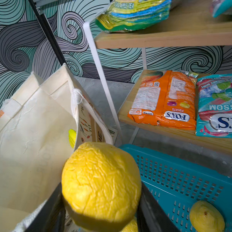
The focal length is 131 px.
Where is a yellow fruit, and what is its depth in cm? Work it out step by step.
Pixel: (100, 184)
Edge pixels: (61, 187), (141, 187)
Apparent size = 141 - 61 = 80 px
Real size ≈ 4.7 cm
Depth = focal length * real size / apparent size = 131 * 4.7 / 80 = 7.7 cm
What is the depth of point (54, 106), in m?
0.368
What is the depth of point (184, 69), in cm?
51.3
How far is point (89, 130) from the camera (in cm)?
22.0
